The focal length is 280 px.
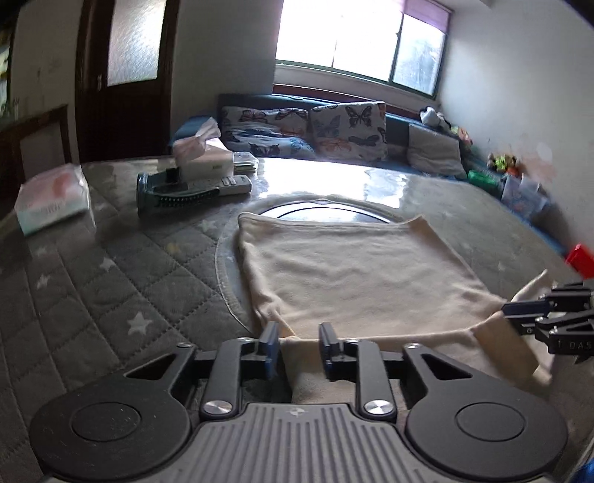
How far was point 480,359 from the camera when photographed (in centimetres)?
20.2

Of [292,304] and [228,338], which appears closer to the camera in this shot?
[228,338]

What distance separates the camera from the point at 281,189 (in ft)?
1.480

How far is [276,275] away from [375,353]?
0.190 m

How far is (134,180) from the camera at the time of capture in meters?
0.424

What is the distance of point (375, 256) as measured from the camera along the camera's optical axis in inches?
12.98

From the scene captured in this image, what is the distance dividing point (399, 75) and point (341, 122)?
5.084ft

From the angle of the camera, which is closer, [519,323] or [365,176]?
[519,323]

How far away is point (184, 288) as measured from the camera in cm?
24.2

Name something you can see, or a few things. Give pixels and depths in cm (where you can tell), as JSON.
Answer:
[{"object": "dark brush", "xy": [175, 193], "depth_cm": 35.6}, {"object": "cream garment", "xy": [353, 268], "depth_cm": 30.4}, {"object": "remote", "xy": [230, 184], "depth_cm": 39.8}, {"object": "grey quilted star cloth", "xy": [111, 282], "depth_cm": 22.9}, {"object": "tissue box", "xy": [201, 156], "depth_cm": 39.1}, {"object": "tissue pack", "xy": [52, 201]}]

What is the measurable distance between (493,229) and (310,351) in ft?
1.718

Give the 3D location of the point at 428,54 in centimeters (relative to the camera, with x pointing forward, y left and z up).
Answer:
(234.6, -156.8, 251.3)

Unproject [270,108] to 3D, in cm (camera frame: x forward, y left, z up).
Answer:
(177.2, 20.1, 110.9)

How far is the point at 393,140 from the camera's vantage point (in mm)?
2077

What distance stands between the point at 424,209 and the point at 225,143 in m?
1.456

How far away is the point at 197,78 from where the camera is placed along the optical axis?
1605 millimetres

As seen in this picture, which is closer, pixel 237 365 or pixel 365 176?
pixel 237 365

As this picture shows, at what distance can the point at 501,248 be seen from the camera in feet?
1.364
